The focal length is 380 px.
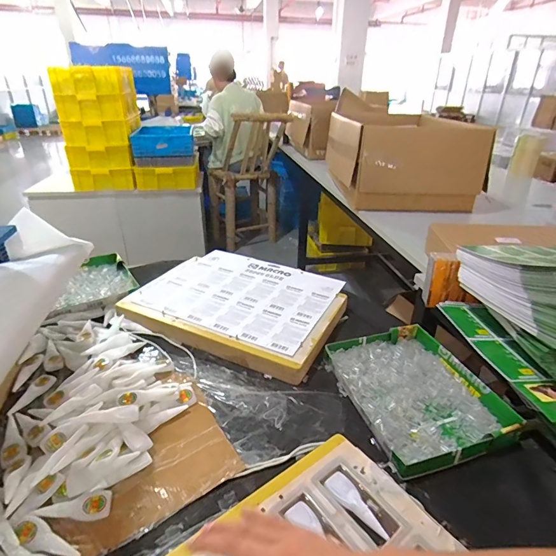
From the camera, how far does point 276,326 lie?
0.727 metres

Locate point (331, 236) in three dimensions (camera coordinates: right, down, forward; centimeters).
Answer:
(37.2, -28.4, 262.0)

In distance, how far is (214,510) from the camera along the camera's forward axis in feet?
1.501

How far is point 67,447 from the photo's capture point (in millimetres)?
484

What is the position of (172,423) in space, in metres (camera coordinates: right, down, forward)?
(-0.158, 0.217, 0.565)

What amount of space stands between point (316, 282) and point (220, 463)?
47.1 centimetres

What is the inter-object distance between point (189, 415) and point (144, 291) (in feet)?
1.106

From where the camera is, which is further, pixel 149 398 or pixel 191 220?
pixel 191 220

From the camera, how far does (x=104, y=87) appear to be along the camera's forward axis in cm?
212.2

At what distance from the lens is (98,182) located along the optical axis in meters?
2.348

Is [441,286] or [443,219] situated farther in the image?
[443,219]

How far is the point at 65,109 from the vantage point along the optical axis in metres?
2.142

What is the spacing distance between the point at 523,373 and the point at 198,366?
0.530m

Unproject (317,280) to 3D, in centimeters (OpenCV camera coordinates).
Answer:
(9.2, 0.7, 88.6)

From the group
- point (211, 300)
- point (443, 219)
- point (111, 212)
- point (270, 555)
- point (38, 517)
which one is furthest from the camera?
point (111, 212)

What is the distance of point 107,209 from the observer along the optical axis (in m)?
2.409

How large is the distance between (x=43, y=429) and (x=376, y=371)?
52.1 cm

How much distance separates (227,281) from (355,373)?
372 millimetres

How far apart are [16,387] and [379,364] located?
608 millimetres

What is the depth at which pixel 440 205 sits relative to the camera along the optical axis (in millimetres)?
1438

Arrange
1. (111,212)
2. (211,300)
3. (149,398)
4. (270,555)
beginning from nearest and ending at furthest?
1. (270,555)
2. (149,398)
3. (211,300)
4. (111,212)

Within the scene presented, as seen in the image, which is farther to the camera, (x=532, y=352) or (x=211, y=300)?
(x=211, y=300)

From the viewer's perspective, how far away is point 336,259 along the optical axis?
274.3 cm
